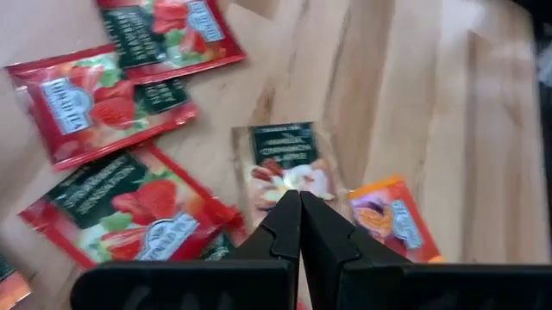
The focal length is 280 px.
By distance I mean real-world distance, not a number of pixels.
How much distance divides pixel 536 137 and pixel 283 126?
264mm

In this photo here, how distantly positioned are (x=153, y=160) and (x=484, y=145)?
26.5 cm

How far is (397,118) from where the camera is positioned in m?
0.220

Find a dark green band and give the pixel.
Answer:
(285, 164)

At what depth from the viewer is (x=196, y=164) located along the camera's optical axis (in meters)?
0.159

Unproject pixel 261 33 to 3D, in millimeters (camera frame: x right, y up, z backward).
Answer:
(-12, 91, -202)

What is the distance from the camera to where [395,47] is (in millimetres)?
243

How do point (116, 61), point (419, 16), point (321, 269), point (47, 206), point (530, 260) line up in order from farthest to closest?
point (419, 16) → point (530, 260) → point (116, 61) → point (47, 206) → point (321, 269)

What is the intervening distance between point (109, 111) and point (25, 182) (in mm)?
51

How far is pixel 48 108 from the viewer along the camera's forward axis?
14.0cm

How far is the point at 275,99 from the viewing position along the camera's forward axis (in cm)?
19.0

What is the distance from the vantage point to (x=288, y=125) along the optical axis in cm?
18.3

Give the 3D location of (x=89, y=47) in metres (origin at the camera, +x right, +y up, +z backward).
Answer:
(-0.108, 0.063, -0.159)

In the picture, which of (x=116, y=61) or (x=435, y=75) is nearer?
(x=116, y=61)

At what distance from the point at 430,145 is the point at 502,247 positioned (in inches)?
3.78

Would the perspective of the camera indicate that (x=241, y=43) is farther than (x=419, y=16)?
No

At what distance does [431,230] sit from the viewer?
19.9cm

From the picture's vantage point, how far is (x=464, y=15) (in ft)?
0.958
